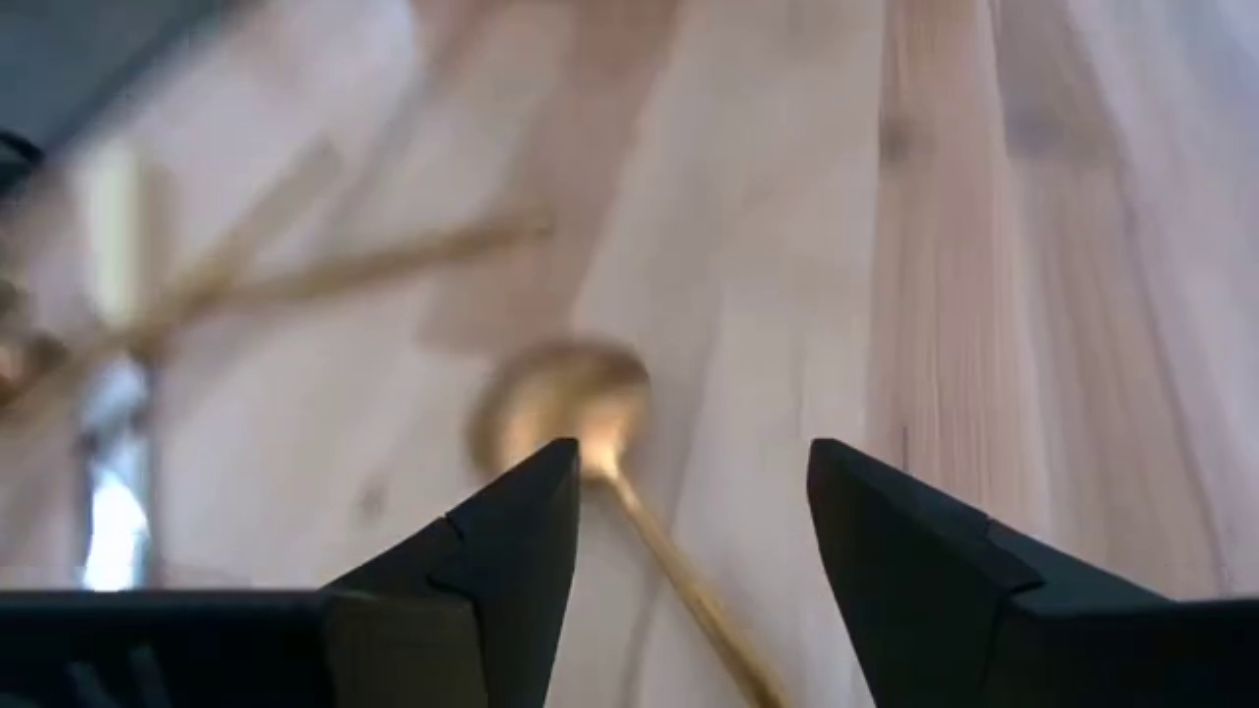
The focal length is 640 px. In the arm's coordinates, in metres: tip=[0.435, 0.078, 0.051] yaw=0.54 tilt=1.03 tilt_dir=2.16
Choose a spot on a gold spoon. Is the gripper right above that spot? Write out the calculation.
Gold spoon: pixel (571, 392)
Spot straight below the gripper: (704, 572)
Offset right in the image ≈ -0.035 m
Offset up in the image ≈ 0.051 m
Image right, in the arm's axes = (cos(yaw), sin(yaw)) = (cos(0.54), sin(0.54)) = (0.858, 0.514)
Image up, in the arm's axes = (-sin(yaw), cos(yaw)) = (-0.514, 0.858)
Move = offset right * image right + offset up * image up = -0.035 * (0.858, 0.514) + 0.051 * (-0.514, 0.858) = (-0.056, 0.026) m
Goal = tip + move = (0.435, 0.078) + (-0.056, 0.026) = (0.379, 0.104) m
Distance to move = sqrt((-0.056)^2 + 0.026^2) = 0.062 m
Lined up (within 0.02 m)? 0.062 >= 0.02, so no
